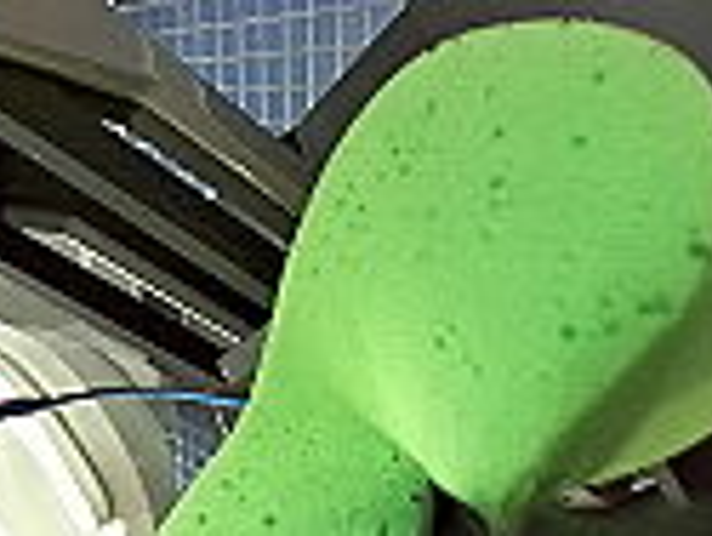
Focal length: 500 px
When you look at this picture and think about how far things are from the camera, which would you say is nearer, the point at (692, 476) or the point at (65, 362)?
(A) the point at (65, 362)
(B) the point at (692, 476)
B
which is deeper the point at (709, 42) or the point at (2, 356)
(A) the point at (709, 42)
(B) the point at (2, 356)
B
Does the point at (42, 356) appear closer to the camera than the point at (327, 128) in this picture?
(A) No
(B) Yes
A
